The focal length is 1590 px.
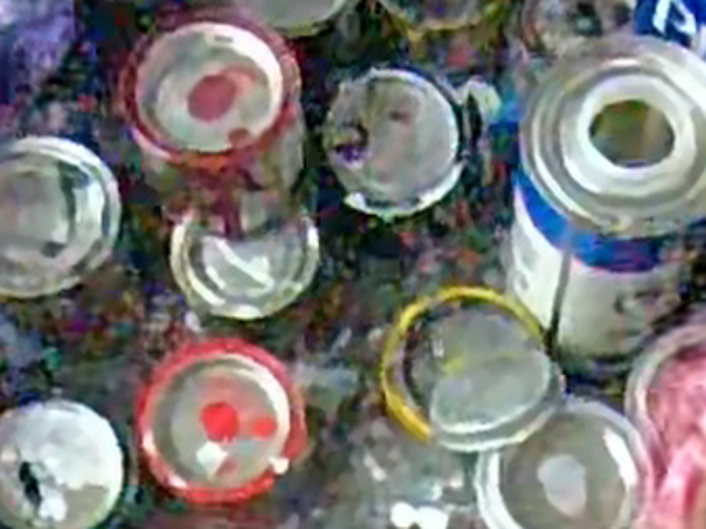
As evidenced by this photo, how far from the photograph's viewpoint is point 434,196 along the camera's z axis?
2.401ft

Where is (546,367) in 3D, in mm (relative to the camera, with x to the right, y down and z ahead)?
(82, 44, 670)

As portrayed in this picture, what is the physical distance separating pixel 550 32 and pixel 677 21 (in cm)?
14.6

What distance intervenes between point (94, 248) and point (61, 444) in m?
0.087

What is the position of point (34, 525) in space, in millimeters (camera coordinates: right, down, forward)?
(-134, 111, 682)

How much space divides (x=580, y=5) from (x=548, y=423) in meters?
0.227

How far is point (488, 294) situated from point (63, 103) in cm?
21.7

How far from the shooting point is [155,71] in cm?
67.9

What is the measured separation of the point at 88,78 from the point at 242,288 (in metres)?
0.128

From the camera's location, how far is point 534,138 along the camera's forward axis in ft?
2.020

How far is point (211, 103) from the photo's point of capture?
68.1 cm

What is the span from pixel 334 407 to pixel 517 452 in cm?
13.9

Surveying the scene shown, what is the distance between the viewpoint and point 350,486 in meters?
0.757

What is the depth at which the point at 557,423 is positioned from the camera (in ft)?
2.176

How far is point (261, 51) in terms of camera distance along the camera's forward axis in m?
0.685

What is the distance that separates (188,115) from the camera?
2.226 ft

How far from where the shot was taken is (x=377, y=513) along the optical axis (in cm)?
75.2

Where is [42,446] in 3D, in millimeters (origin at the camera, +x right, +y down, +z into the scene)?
(-134, 79, 700)
